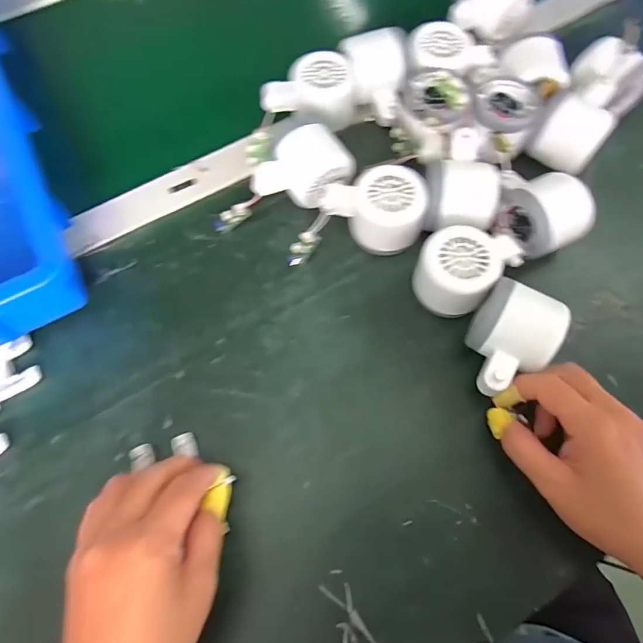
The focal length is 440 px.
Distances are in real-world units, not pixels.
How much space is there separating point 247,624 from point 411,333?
0.757ft

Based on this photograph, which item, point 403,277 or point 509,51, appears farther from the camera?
point 509,51

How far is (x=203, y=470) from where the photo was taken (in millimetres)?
288

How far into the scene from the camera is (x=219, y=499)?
29.3 centimetres

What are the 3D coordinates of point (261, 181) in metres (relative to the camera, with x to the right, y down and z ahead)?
(-0.050, -0.119, 0.371)

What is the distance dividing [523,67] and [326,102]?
19.2cm

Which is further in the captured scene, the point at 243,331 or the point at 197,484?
the point at 243,331

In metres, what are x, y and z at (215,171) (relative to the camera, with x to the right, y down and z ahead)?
(-0.099, -0.142, 0.413)

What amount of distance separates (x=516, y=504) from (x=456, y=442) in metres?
0.055

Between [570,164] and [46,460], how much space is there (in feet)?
1.592

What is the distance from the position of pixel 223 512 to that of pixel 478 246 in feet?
0.848

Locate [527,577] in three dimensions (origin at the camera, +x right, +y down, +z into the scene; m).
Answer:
(0.134, 0.166, 0.289)

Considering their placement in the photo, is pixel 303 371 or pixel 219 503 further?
pixel 303 371

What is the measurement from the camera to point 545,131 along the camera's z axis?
37.4cm

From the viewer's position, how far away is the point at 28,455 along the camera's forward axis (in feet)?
1.078

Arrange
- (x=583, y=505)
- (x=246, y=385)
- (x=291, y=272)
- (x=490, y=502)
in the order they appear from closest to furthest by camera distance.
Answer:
1. (x=583, y=505)
2. (x=490, y=502)
3. (x=246, y=385)
4. (x=291, y=272)

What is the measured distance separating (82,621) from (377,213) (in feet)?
1.008

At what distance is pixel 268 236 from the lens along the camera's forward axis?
39.3 cm

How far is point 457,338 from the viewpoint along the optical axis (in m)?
0.340

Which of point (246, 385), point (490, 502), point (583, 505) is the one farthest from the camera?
point (246, 385)

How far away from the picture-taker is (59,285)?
0.335 m

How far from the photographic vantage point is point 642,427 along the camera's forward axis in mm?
276

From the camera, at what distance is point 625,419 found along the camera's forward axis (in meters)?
0.273
